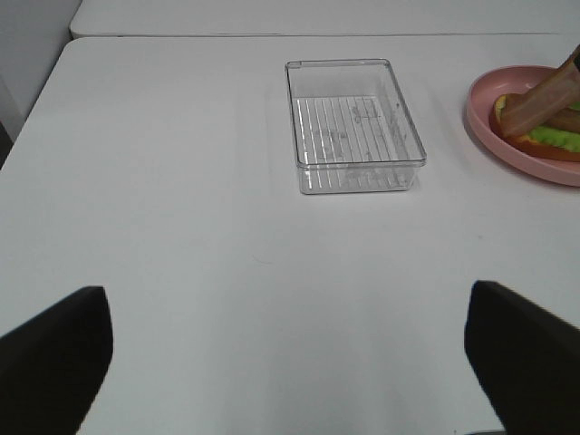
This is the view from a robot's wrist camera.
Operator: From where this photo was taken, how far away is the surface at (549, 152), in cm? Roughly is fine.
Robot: Around 50 cm.
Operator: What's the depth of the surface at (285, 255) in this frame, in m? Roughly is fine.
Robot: Around 0.43 m.
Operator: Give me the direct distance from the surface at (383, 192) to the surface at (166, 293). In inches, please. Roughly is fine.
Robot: Around 10 in.
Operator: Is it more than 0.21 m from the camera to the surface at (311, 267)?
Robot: Yes.
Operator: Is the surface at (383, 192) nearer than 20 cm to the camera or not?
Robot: No.
